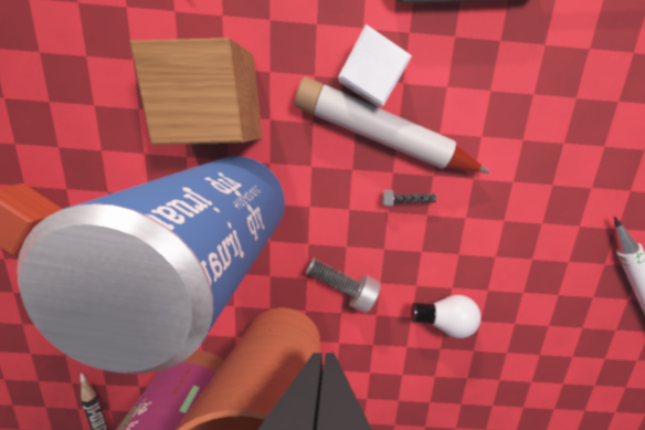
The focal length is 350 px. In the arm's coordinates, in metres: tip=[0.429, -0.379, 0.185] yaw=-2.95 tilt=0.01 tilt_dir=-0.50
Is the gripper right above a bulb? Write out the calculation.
Bulb: pixel (448, 315)
Going straight down, the gripper lands at: (331, 280)
Error right in the image ≈ 0.076 m
Error up in the image ≈ -0.015 m
Image right, in the arm's axes = (cos(yaw), sin(yaw)) = (cos(-2.95), sin(-2.95)) = (-0.982, -0.190)
Image up, in the arm's axes = (-sin(yaw), cos(yaw)) = (0.190, -0.982)
Move = error right * image right + error up * image up = 0.076 * (-0.982, -0.190) + (-0.015) * (0.190, -0.982) = (-0.077, 0.000) m
Target = tip + move = (0.429, -0.379) + (-0.077, 0.000) = (0.352, -0.379) m
Distance to move = sqrt((-0.077)^2 + 0.000^2) = 0.077 m
Lined up (within 0.02 m)? 0.077 >= 0.02, so no
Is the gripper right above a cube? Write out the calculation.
Cube: pixel (198, 91)
Going straight down, the gripper lands at: (331, 280)
Error right in the image ≈ -0.056 m
Error up in the image ≈ 0.116 m
Image right, in the arm's axes = (cos(yaw), sin(yaw)) = (cos(-2.95), sin(-2.95)) = (-0.982, -0.190)
Image up, in the arm's axes = (-sin(yaw), cos(yaw)) = (0.190, -0.982)
Move = error right * image right + error up * image up = -0.056 * (-0.982, -0.190) + 0.116 * (0.190, -0.982) = (0.077, -0.103) m
Target = tip + move = (0.429, -0.379) + (0.077, -0.103) = (0.506, -0.482) m
Distance to move = sqrt(0.077^2 + (-0.103)^2) = 0.129 m
Lined up (within 0.02 m)? 0.129 >= 0.02, so no
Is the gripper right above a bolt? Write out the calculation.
Bolt: pixel (358, 290)
Going straight down, the gripper lands at: (331, 280)
Error right in the image ≈ 0.018 m
Error up in the image ≈ 0.000 m
Image right, in the arm's axes = (cos(yaw), sin(yaw)) = (cos(-2.95), sin(-2.95)) = (-0.982, -0.190)
Image up, in the arm's axes = (-sin(yaw), cos(yaw)) = (0.190, -0.982)
Move = error right * image right + error up * image up = 0.018 * (-0.982, -0.190) + 0.000 * (0.190, -0.982) = (-0.018, -0.003) m
Target = tip + move = (0.429, -0.379) + (-0.018, -0.003) = (0.411, -0.382) m
Distance to move = sqrt((-0.018)^2 + (-0.003)^2) = 0.018 m
Lined up (within 0.02 m)? 0.018 < 0.02, so yes
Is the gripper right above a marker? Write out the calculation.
Marker: pixel (382, 126)
Going straight down, the gripper lands at: (331, 280)
Error right in the image ≈ 0.030 m
Error up in the image ≈ 0.099 m
Image right, in the arm's axes = (cos(yaw), sin(yaw)) = (cos(-2.95), sin(-2.95)) = (-0.982, -0.190)
Image up, in the arm's axes = (-sin(yaw), cos(yaw)) = (0.190, -0.982)
Move = error right * image right + error up * image up = 0.030 * (-0.982, -0.190) + 0.099 * (0.190, -0.982) = (-0.011, -0.103) m
Target = tip + move = (0.429, -0.379) + (-0.011, -0.103) = (0.418, -0.482) m
Distance to move = sqrt((-0.011)^2 + (-0.103)^2) = 0.104 m
Lined up (within 0.02 m)? 0.104 >= 0.02, so no
